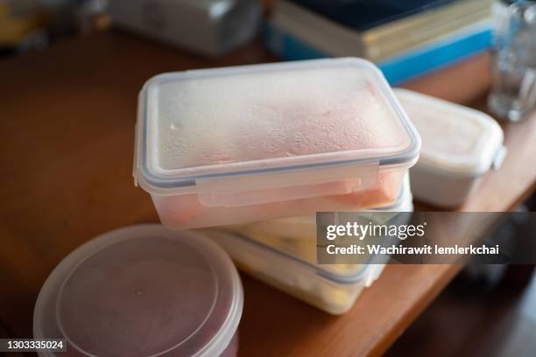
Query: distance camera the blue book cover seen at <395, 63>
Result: 78.6 cm
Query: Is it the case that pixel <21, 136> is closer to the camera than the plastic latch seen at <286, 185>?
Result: No
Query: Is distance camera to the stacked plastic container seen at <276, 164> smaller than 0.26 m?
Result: No
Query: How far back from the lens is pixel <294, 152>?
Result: 50.7 cm
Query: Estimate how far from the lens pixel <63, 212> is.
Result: 64.3 cm
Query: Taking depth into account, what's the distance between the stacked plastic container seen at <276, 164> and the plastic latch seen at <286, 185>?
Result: 1.9 cm
